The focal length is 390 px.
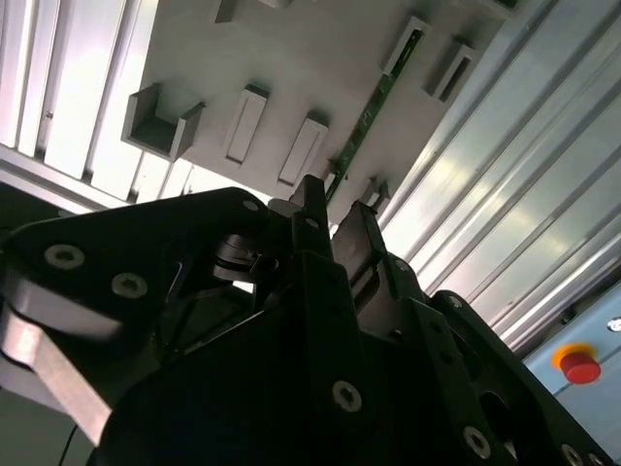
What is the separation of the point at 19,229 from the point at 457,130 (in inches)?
11.11

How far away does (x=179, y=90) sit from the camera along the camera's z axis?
274mm

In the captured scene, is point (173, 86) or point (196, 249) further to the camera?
point (173, 86)

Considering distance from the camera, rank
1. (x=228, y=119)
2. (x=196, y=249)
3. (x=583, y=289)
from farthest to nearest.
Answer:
(x=583, y=289), (x=228, y=119), (x=196, y=249)

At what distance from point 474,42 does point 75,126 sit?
0.301m

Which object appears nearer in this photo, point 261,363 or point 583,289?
point 261,363

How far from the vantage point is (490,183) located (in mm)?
307

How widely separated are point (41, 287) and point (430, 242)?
1.033 ft

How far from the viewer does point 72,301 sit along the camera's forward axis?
6.4 centimetres

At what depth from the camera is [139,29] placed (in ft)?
0.862

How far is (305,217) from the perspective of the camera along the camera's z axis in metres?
0.121

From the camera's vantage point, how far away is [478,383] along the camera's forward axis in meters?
0.102

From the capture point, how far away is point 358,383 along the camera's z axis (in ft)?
0.224

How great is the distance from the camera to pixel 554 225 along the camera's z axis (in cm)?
32.4

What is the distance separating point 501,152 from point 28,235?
1.004ft

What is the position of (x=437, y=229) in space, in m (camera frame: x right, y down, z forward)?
(0.111, 0.000, 0.333)

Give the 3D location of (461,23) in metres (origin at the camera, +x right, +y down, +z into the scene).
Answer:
(0.097, -0.132, 0.243)

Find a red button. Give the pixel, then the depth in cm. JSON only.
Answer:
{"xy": [579, 365], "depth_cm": 33.5}
